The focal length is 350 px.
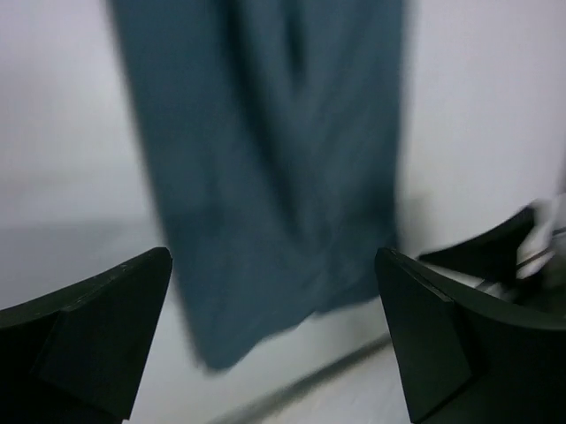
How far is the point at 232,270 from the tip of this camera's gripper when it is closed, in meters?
0.121

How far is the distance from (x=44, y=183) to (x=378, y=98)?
26.6cm

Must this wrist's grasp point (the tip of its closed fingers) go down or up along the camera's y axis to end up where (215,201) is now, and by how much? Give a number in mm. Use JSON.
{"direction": "up", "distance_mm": 26}

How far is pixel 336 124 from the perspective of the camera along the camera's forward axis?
28.9 centimetres

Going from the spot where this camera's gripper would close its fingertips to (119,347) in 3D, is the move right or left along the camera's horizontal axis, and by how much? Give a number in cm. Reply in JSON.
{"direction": "left", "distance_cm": 4.5}

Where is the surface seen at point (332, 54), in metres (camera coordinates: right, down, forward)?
(0.039, -0.128, 0.272)

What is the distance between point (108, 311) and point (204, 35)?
179 millimetres

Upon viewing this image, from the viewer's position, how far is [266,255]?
27.9 centimetres

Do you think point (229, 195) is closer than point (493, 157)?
Yes

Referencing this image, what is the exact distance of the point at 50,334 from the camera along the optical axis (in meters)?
0.075

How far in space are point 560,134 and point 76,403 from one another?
737 millimetres

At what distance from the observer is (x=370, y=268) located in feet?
1.163

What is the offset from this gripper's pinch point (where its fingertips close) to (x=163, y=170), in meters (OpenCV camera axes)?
(-0.071, -0.045, 0.071)

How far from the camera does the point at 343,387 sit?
0.366 meters

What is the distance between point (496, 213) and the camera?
49.0 centimetres

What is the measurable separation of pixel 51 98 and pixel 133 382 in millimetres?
152

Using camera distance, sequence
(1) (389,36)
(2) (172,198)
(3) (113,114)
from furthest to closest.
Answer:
(1) (389,36)
(2) (172,198)
(3) (113,114)

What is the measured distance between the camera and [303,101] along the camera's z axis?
26.6 centimetres

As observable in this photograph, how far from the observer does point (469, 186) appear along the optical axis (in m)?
0.434

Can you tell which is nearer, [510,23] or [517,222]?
[517,222]

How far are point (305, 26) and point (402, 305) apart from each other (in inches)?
8.62

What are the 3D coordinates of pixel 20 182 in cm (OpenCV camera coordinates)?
(-13.9, -1.8, 18.1)

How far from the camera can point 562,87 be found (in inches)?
21.36

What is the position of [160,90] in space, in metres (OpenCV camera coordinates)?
(-0.074, -0.075, 0.207)

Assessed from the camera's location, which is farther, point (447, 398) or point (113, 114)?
point (113, 114)

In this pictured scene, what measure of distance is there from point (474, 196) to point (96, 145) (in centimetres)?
43.7

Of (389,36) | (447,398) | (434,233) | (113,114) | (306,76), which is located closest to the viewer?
(447,398)
